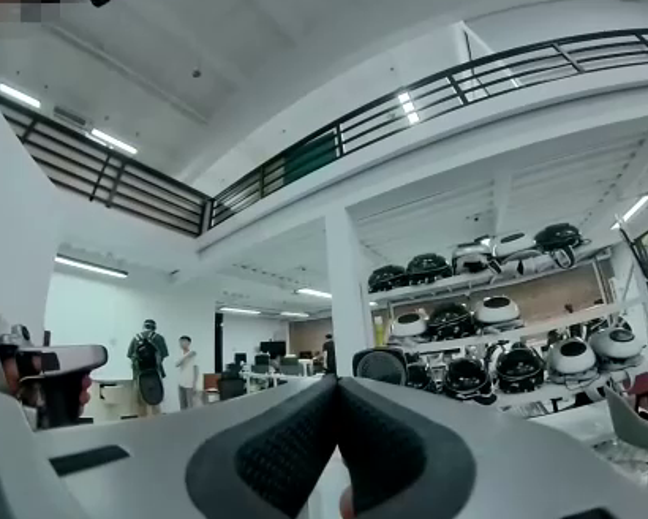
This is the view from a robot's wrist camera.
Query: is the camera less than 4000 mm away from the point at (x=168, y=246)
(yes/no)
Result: Yes.
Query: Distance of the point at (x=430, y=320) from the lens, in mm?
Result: Around 1660 mm.
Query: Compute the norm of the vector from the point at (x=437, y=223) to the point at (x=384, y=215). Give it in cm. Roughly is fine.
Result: Around 82 cm.
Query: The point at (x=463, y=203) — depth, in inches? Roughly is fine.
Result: Around 100 in.
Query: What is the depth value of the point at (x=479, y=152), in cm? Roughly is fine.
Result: Around 151 cm.
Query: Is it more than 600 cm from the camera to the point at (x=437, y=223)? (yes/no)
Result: No.
